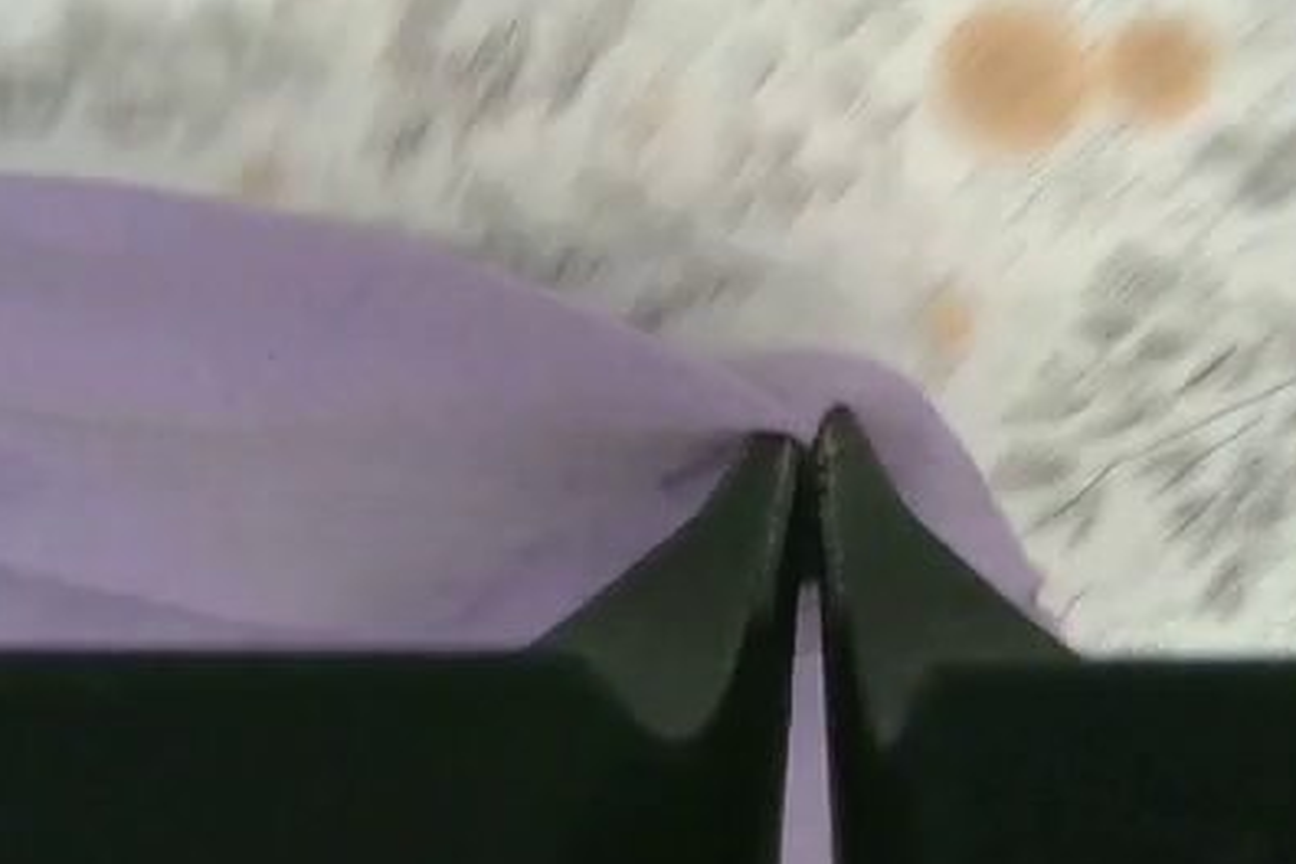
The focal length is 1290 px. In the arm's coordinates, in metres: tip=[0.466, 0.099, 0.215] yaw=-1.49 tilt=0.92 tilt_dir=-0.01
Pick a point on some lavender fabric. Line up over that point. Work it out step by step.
Lavender fabric: at (86, 417)
Where the gripper would land: (731, 377)
Error right in the image ≈ -0.146 m
Error up in the image ≈ -0.008 m
Image right, in the arm's axes = (cos(yaw), sin(yaw)) = (cos(-1.49), sin(-1.49)) = (0.081, -0.997)
Image up, in the arm's axes = (-sin(yaw), cos(yaw)) = (0.997, 0.081)
Move = error right × image right + error up × image up = -0.146 × (0.081, -0.997) + (-0.008) × (0.997, 0.081) = (-0.020, 0.145) m
Target = tip + move = (0.466, 0.099) + (-0.020, 0.145) = (0.446, 0.244) m
Length of the move = √((-0.020)² + 0.145²) = 0.146 m
Lined up before moving (within 0.02 m)? 0.146 ≥ 0.02, so no
